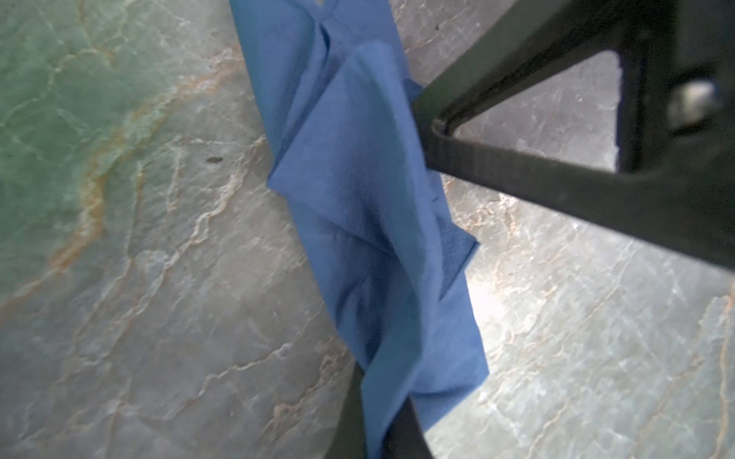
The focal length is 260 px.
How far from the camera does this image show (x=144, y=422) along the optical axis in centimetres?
9.0

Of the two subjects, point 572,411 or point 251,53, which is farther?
point 572,411

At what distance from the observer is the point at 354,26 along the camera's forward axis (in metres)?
0.11

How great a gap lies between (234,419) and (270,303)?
40 mm

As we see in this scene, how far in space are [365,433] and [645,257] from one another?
164 millimetres

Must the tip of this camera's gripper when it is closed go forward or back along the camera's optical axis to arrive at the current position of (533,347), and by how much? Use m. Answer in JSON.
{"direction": "forward", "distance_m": 0.025}

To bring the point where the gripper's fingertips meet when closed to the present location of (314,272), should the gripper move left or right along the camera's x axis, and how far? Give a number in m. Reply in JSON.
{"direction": "left", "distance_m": 0.022}

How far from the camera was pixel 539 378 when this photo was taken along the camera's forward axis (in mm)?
119

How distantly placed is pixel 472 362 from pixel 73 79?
7.15 inches

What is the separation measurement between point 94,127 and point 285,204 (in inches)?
2.74

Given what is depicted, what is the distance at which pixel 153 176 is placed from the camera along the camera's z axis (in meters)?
0.09

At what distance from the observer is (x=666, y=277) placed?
13.6cm

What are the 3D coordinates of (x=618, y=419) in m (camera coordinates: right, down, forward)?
(0.120, 0.089, 0.126)

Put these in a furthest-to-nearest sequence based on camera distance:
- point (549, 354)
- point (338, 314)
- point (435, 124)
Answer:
1. point (549, 354)
2. point (338, 314)
3. point (435, 124)

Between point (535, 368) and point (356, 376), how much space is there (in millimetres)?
90

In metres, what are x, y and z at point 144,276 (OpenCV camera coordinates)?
(-0.081, 0.017, 0.092)

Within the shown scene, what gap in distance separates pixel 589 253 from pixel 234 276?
0.533ft

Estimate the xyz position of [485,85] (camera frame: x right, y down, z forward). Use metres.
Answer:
(0.030, -0.035, 0.069)

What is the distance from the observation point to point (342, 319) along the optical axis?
0.10 metres

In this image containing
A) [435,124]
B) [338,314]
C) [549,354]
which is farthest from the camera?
[549,354]

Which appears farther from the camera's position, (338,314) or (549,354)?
(549,354)

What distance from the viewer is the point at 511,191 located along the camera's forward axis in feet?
0.21

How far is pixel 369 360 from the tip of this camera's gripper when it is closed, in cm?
0.6

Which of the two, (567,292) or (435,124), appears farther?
(567,292)

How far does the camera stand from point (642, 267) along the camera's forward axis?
5.27 inches

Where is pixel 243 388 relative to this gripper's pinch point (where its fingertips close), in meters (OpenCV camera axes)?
(-0.047, 0.006, 0.002)

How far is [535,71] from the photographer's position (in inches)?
2.79
